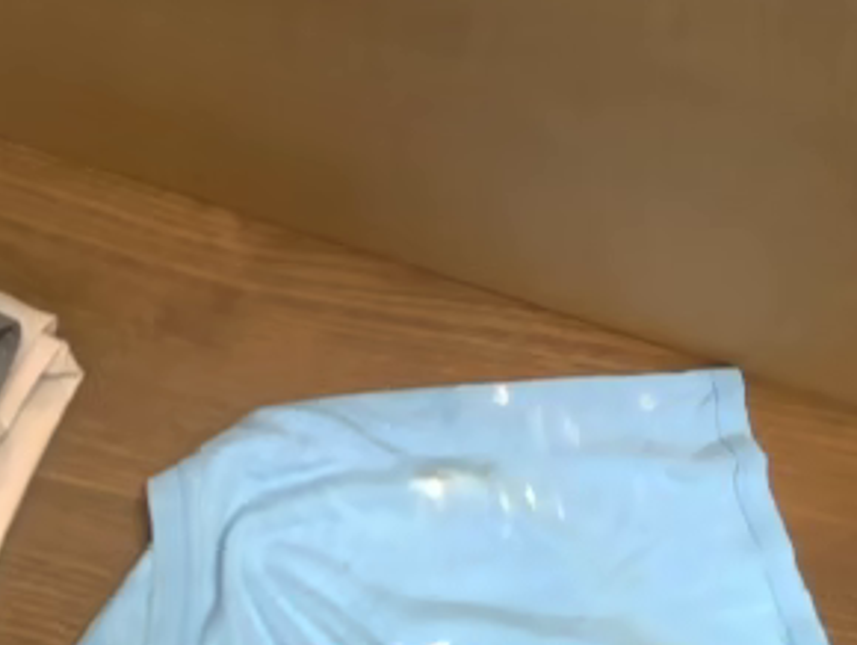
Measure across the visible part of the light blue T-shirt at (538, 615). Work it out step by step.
True span ≈ 35.4 cm
Endpoints: (93, 627), (811, 608)
Apparent span = sqrt((811 - 93)^2 + (627 - 608)^2) = 718 px
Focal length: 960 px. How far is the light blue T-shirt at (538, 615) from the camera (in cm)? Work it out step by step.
Distance = focal length * true span / apparent span = 960 * 35.4 / 718 = 47.3 cm
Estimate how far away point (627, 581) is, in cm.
48.1
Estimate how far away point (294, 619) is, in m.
0.43
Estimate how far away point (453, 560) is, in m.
0.46
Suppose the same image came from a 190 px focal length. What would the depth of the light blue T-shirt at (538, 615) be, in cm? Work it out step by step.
Distance = focal length * true span / apparent span = 190 * 35.4 / 718 = 9.4 cm
